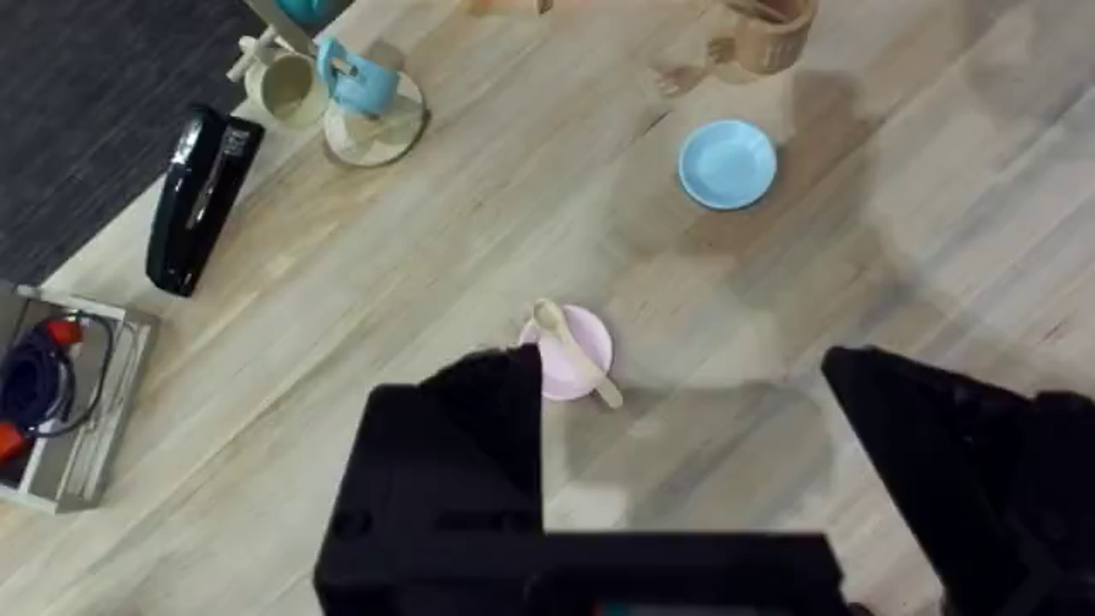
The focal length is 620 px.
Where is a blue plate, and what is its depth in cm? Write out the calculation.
Position in the image: (728, 153)
Endpoints: (680, 165), (775, 165)
Size in the image = 775 − 680 = 95 px
True size ≈ 7.7 cm
Distance from the camera = focal length × true size ÷ size in the image = 620 × 7.7 ÷ 95 = 50.3 cm
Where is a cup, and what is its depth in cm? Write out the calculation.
Position in the image: (762, 24)
Endpoints: (733, 37), (806, 37)
Size in the image = 806 − 733 = 73 px
True size ≈ 5.7 cm
Distance from the camera = focal length × true size ÷ size in the image = 620 × 5.7 ÷ 73 = 48.4 cm
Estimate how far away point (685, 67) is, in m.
0.553
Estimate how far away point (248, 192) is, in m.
0.605
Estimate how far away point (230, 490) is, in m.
0.550
